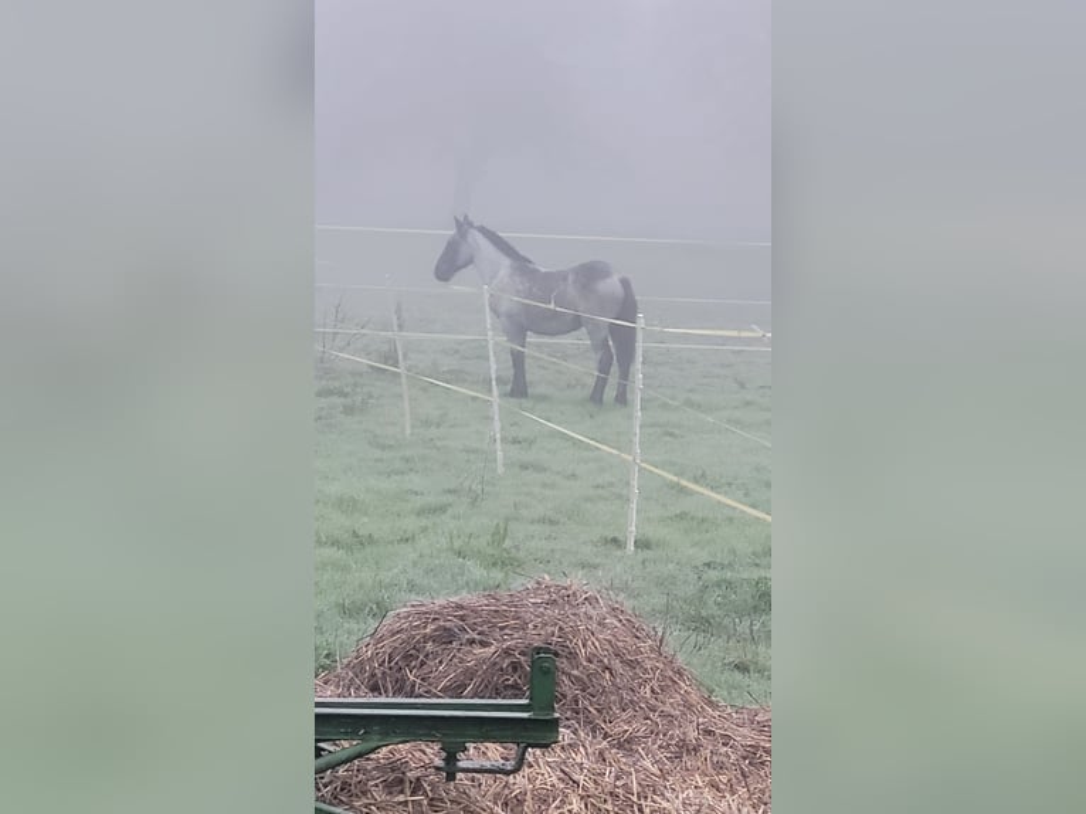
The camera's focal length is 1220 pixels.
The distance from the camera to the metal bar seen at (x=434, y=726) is 4.2 m.
